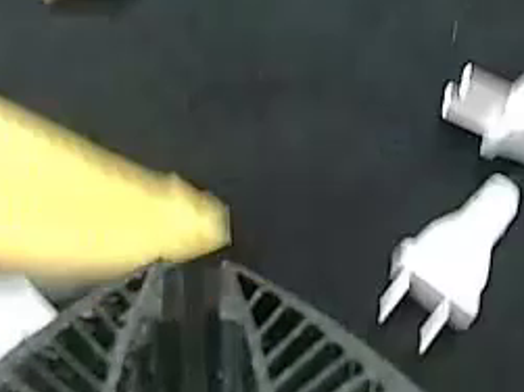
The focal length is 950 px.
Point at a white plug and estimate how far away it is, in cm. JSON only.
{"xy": [439, 265], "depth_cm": 24.1}
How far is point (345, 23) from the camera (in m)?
0.28
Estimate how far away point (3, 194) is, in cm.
12.9
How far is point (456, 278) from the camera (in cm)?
24.0
